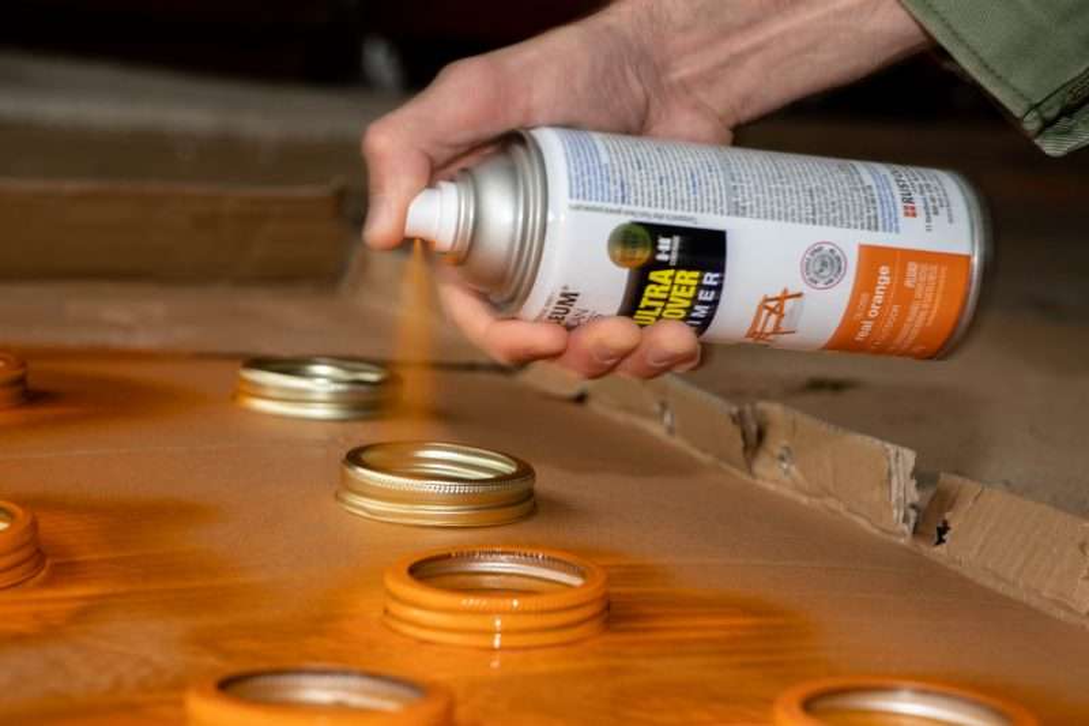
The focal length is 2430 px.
Setting the aerosol can @ (716, 243) against the orange painted jar ring @ (501, 612), the bigger one is the aerosol can.
The real width of the white spray nozzle is roughly two centimetres.
The aerosol can @ (716, 243) has a depth from the camera of ninety-three centimetres.
The segment joining the white spray nozzle @ (434, 215) and the orange painted jar ring @ (501, 612) has a length of twenty-two centimetres.
Along the camera's viewing axis, the orange painted jar ring @ (501, 612) is seventy-nine centimetres out.
The true width of the aerosol can @ (716, 243) is seven centimetres.
